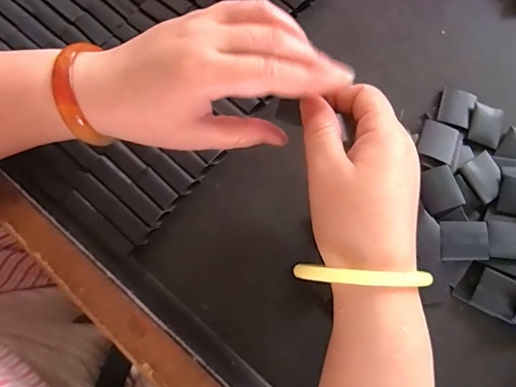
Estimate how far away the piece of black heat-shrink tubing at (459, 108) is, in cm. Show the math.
Opposite edges: (462, 90), (450, 126)
True size: about 2.9 cm
Size in the image = sqrt((462 - 450)^2 + (126 - 90)^2) = 38 px
Focal length: about 450 px
Depth = focal length * true size / size in the image = 450 * 2.9 / 38 = 34.3 cm
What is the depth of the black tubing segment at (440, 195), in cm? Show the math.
Opposite edges: (428, 168), (449, 213)
True size: about 3.4 cm
Size in the image = sqrt((449 - 428)^2 + (213 - 168)^2) = 50 px
Depth = focal length * true size / size in the image = 450 * 3.4 / 50 = 30.6 cm
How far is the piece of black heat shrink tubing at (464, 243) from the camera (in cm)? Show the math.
Opposite edges: (440, 241), (488, 241)
True size: about 3.3 cm
Size in the image = 488 - 440 = 48 px
Depth = focal length * true size / size in the image = 450 * 3.3 / 48 = 30.9 cm
